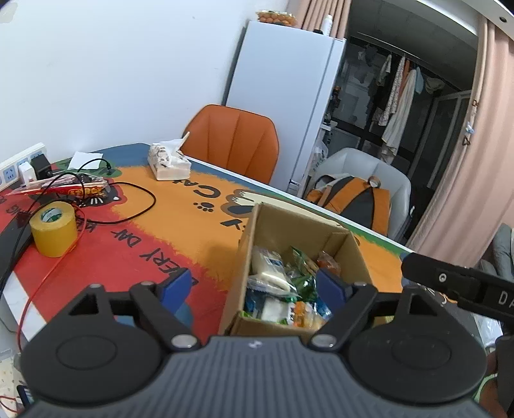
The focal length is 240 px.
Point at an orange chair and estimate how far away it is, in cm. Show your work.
Pixel: (234, 141)
Edge pixels: (188, 122), (278, 155)
Size in pixels = sqrt((278 - 188)**2 + (155 - 122)**2) = 96 px
Real size ~ 46.1 cm
Distance from the camera = focal length * real size / size in pixels = 240 * 46.1 / 96 = 115.2 cm
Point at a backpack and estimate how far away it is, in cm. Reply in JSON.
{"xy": [353, 195], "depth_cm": 91.4}
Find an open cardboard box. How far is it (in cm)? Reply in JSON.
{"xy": [263, 225], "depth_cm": 35.9}
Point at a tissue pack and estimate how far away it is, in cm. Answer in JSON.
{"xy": [168, 162], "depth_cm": 54.2}
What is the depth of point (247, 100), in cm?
118.5
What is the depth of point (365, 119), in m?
2.934
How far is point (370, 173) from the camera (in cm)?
100.9
